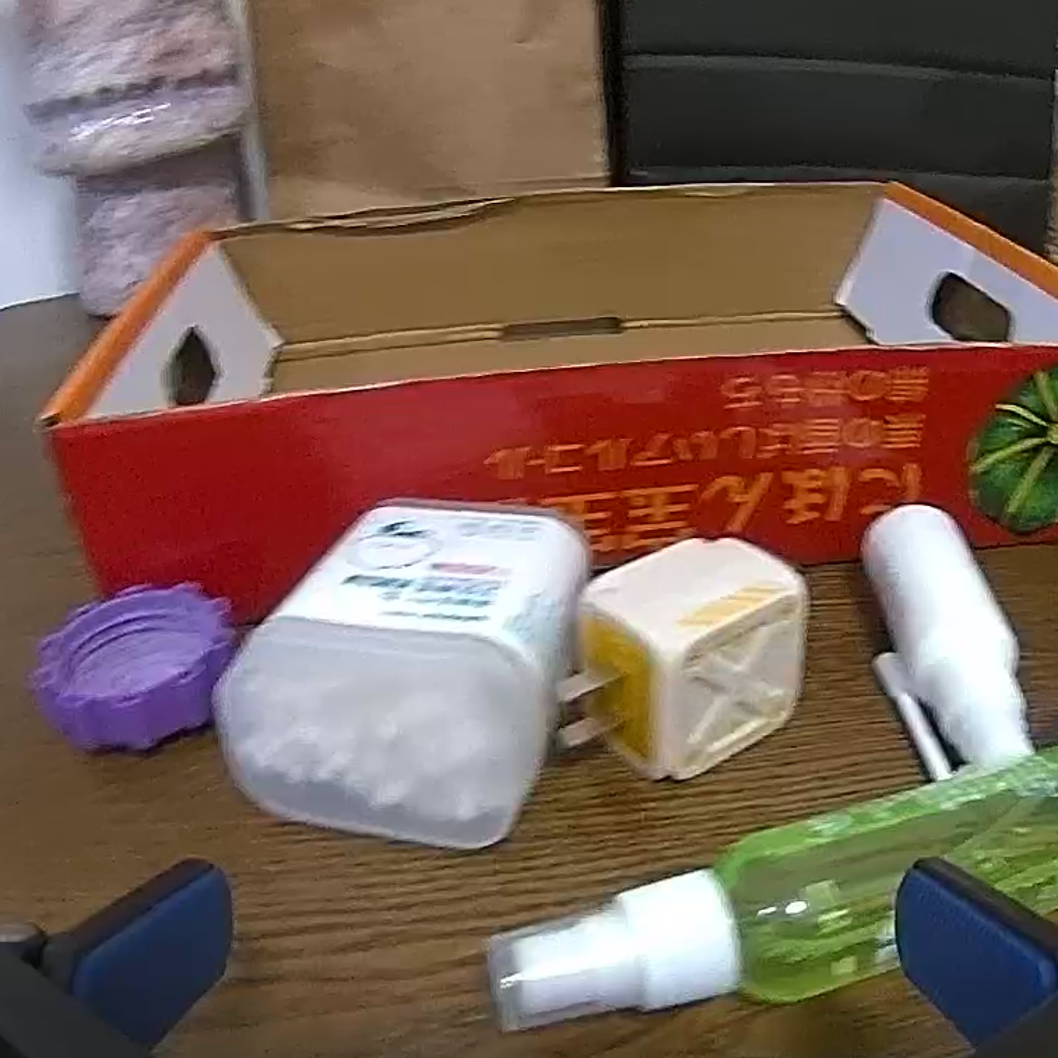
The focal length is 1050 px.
<question>Sweeping the gripper from the image's left edge toward its right edge, which object does it meet first, the purple lid or the cream plug adapter? Answer in JSON.</question>
<answer>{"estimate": "the purple lid"}</answer>
<question>If this photo were flipped horizontally, left to right, would the purple lid be on the left or right side of the cream plug adapter? Answer in JSON.</question>
<answer>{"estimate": "right"}</answer>
<question>Listing them right to left as the camera sees them, which should I name first, the green spray bottle near [854, 868] or the cotton-swab jar? Answer in JSON.</question>
<answer>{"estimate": "the green spray bottle"}</answer>
<question>If sunlight bounced off a mirror at the green spray bottle near [854, 868] and landed on the cotton-swab jar, which way in the frame would the reflected light travel, right or left? Answer in JSON.</question>
<answer>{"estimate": "left"}</answer>
<question>If I pad the canvas so the white bottle near [945, 631] ends up centred, which side needs the extra padding, left or right? Answer in JSON.</question>
<answer>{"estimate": "right"}</answer>
